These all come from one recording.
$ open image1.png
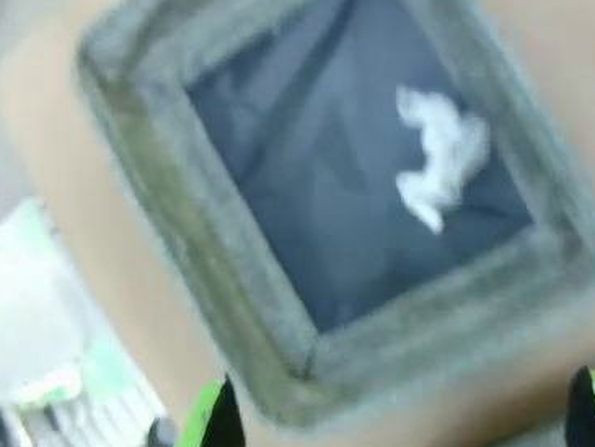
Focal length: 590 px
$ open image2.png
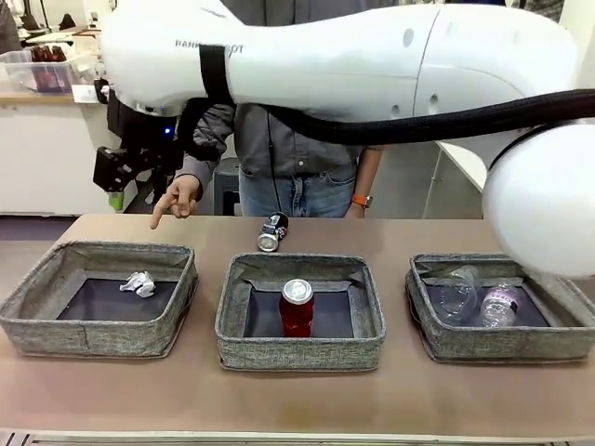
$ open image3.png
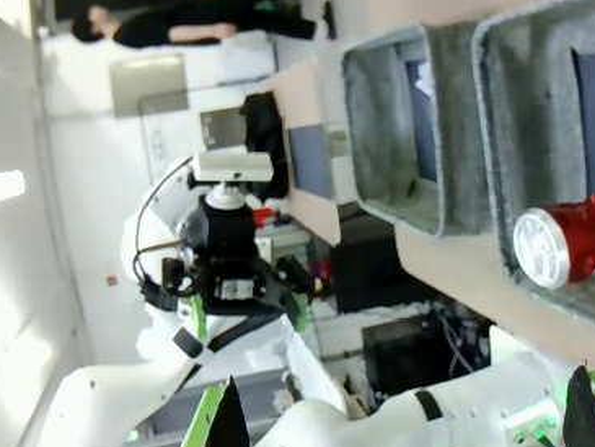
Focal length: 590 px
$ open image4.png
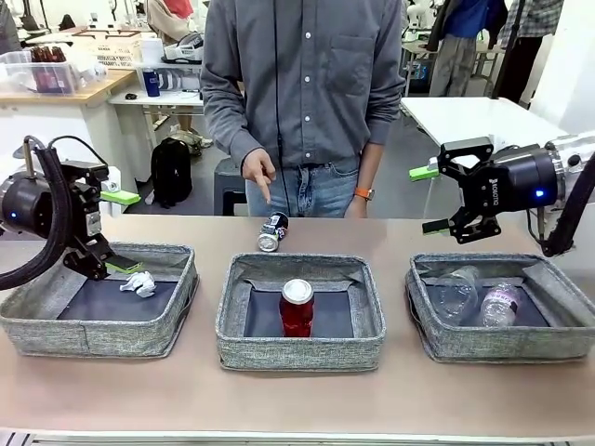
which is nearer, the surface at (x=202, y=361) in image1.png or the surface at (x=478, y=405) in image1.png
surface at (x=478, y=405) in image1.png

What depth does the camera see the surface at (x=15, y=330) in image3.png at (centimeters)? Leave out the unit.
363.5

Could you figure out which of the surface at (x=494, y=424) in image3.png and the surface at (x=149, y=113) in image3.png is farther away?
surface at (x=149, y=113) in image3.png

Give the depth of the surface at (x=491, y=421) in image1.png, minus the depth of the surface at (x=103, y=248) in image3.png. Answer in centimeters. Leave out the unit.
-510.4

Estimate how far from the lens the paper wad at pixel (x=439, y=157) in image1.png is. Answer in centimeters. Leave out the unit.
33.3

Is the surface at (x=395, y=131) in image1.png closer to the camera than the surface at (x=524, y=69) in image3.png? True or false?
true

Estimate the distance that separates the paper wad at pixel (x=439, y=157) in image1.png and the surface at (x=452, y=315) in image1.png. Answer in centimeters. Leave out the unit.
10.3

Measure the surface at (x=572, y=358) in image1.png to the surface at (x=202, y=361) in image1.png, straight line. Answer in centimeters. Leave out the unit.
26.6

